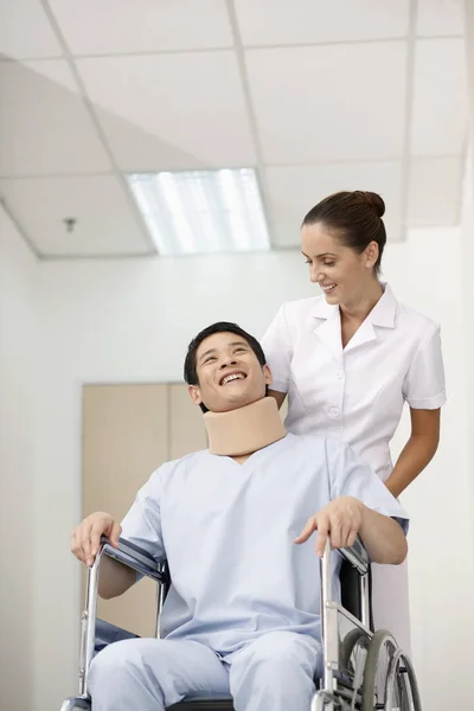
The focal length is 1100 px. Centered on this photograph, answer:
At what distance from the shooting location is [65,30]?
12.3ft

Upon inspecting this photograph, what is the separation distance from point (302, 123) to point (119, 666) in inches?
120

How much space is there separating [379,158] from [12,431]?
2.13 meters

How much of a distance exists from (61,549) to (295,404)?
133 inches

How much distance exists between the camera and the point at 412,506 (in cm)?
508

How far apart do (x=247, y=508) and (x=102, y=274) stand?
3860 millimetres

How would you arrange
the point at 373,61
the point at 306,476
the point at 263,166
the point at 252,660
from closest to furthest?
the point at 252,660 < the point at 306,476 < the point at 373,61 < the point at 263,166

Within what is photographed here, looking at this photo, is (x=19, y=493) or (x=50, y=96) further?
(x=19, y=493)

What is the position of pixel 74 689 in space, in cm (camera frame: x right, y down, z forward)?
(-78, 159, 525)

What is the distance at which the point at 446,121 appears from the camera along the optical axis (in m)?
4.38

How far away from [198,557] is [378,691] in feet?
1.29

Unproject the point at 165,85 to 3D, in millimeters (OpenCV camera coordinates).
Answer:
(-266, -1001, 4082)

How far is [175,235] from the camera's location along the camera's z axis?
18.4ft

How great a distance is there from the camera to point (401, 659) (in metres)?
2.02

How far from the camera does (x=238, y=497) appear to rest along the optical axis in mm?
2016

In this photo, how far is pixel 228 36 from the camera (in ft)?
12.4

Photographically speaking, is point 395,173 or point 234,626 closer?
point 234,626

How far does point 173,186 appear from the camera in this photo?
5.08 metres

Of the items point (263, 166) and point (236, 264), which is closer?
point (263, 166)

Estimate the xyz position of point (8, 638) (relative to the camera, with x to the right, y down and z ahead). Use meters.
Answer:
(-1.04, 1.29, 5.03)

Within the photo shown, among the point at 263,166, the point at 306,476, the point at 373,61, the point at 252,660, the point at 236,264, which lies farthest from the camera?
the point at 236,264

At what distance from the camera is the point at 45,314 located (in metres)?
5.69

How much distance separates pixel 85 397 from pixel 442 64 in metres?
2.53
